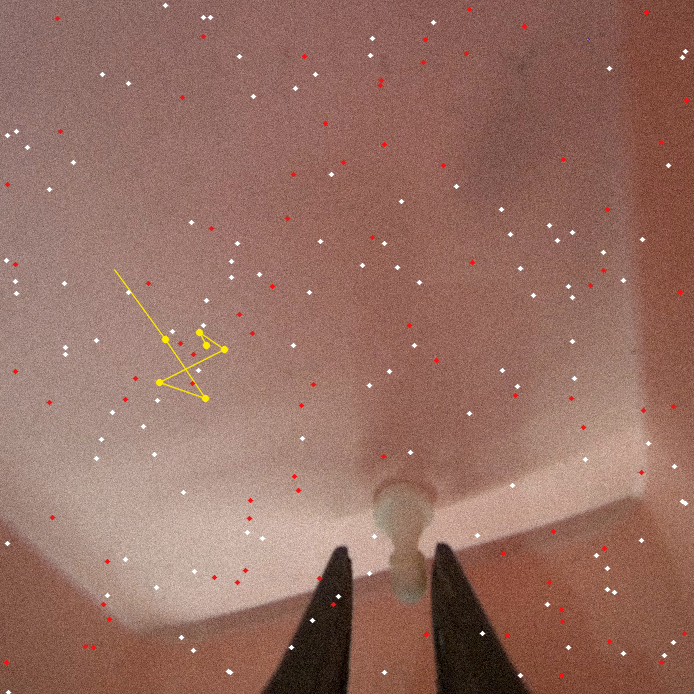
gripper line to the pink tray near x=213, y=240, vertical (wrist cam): Up 0.071 meters
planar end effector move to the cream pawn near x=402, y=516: Right 0.005 meters; up 0.007 meters
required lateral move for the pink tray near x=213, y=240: Left
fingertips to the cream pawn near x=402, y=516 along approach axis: 0.008 meters
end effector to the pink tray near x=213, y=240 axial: 0.013 meters
